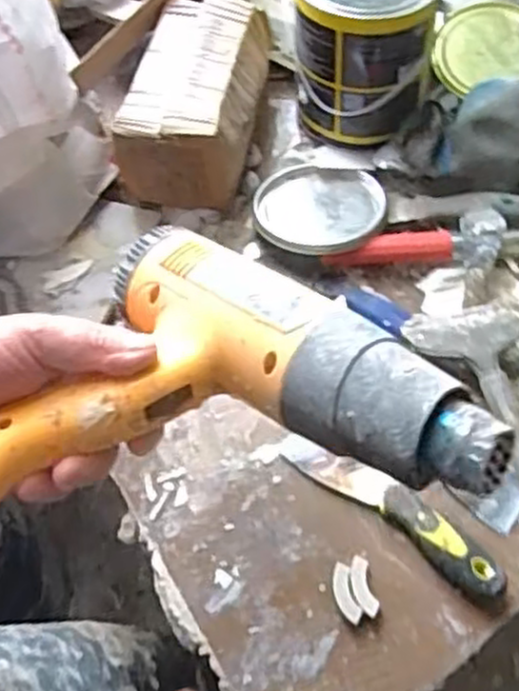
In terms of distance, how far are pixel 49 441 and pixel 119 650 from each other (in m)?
0.340

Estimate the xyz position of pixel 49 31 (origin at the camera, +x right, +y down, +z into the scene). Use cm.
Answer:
(-19.2, -28.6, 66.6)

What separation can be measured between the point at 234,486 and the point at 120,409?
0.270 metres

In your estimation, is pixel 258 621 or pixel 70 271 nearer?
pixel 258 621

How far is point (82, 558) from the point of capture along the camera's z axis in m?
1.373

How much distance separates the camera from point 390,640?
0.594m

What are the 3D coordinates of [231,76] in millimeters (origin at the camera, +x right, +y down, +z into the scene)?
(-27, -264, 714)

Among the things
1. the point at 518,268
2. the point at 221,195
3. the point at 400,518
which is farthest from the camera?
the point at 221,195

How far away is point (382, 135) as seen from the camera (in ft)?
2.490

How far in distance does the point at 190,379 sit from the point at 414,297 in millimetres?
354

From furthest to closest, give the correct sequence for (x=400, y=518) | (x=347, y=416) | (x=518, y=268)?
(x=518, y=268) > (x=400, y=518) > (x=347, y=416)

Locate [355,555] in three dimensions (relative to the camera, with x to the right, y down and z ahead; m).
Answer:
(0.076, 0.156, 0.619)

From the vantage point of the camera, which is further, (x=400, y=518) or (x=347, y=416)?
(x=400, y=518)

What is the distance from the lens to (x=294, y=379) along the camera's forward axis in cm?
38.4

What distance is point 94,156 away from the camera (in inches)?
29.70

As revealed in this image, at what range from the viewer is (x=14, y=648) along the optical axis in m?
0.525

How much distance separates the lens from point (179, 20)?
29.47 inches

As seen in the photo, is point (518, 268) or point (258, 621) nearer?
point (258, 621)

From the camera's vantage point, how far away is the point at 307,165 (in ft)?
2.554

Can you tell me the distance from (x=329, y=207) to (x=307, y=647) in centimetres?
38.1

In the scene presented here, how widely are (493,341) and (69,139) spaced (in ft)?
1.443

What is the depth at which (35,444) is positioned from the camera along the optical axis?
39.9cm

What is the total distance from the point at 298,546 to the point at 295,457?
0.069m
